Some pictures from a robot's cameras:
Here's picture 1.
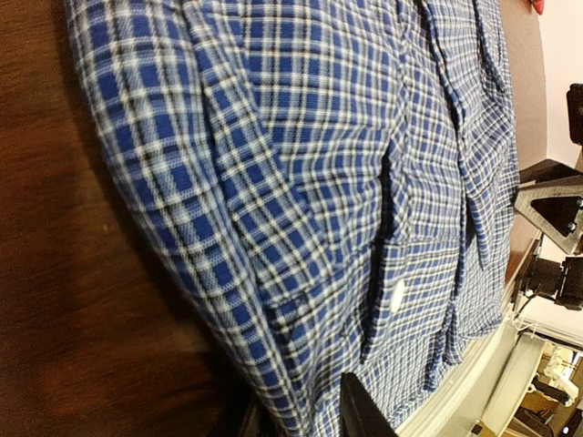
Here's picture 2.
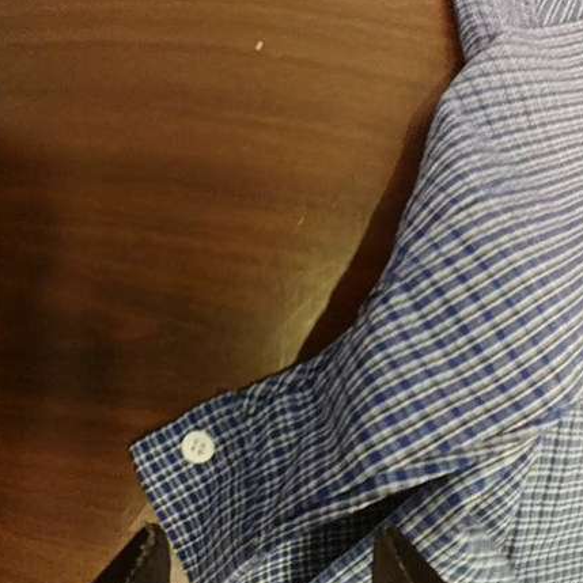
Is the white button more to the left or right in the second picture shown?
Left
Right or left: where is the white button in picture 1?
Right
